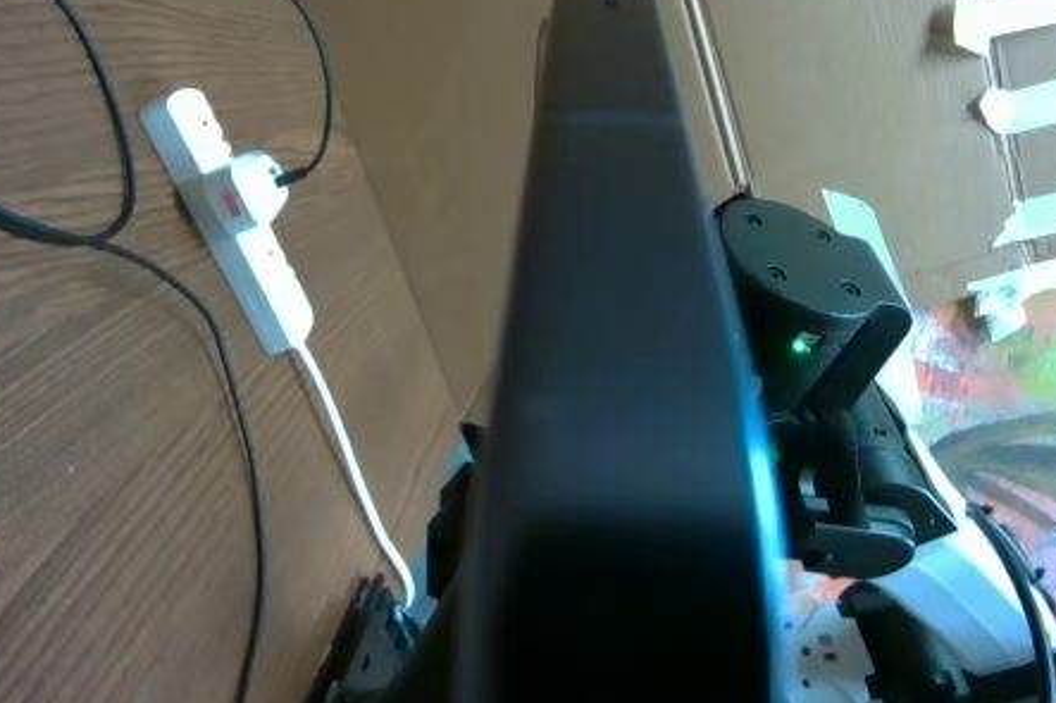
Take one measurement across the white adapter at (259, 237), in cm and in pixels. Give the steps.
Physical size: about 20.4 cm
Edges: (182, 90), (309, 332)
Size in the image = sqrt((309 - 182)^2 + (332 - 90)^2) = 273 px
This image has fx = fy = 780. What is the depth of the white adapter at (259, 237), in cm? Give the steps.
Distance from the camera = focal length * physical size / size in the image = 780 * 20.4 / 273 = 58.3 cm
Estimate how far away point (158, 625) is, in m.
0.408
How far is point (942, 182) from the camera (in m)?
0.902
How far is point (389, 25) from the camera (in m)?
0.907
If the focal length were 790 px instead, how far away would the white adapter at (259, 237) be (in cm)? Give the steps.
Distance from the camera = focal length * physical size / size in the image = 790 * 20.4 / 273 = 59.0 cm
